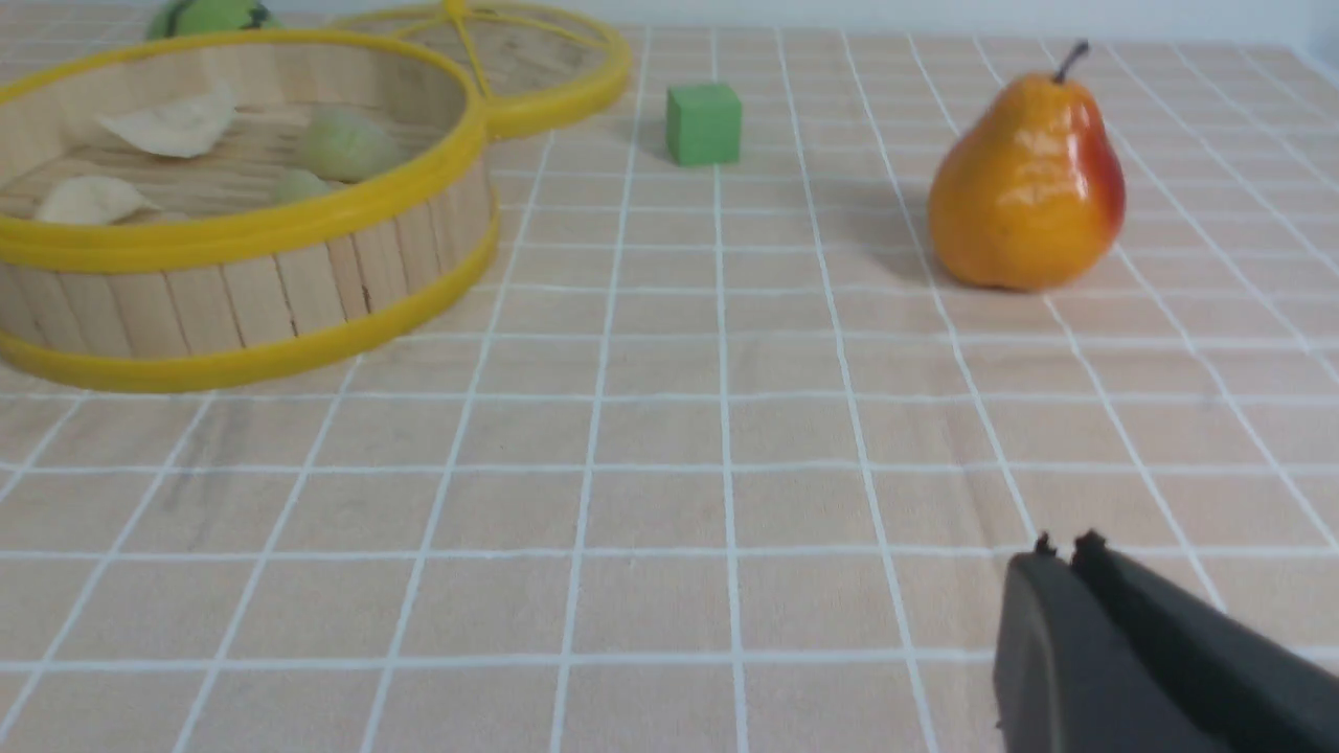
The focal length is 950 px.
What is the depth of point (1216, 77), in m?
0.643
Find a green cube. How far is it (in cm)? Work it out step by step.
Pixel: (704, 108)
Endpoints: (704, 85), (704, 164)
Apparent size = 164 - 85 = 79 px
Actual size ≈ 4.4 cm
Distance = focal length * actual size / apparent size = 950 * 4.4 / 79 = 52.9 cm
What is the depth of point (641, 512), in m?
0.309
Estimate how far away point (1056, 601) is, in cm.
9.0
